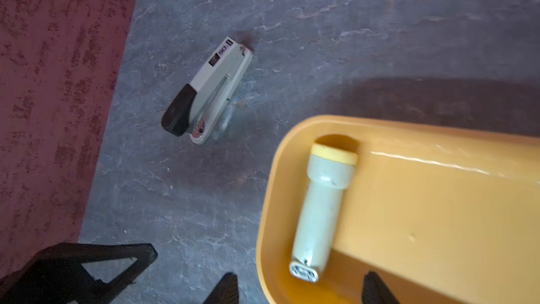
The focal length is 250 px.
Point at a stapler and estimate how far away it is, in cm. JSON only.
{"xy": [196, 108], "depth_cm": 33.6}
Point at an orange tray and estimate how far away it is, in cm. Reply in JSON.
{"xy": [503, 229], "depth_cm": 19.4}
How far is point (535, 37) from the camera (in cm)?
20.4
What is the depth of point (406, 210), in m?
0.227
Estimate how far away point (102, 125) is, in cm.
57.9
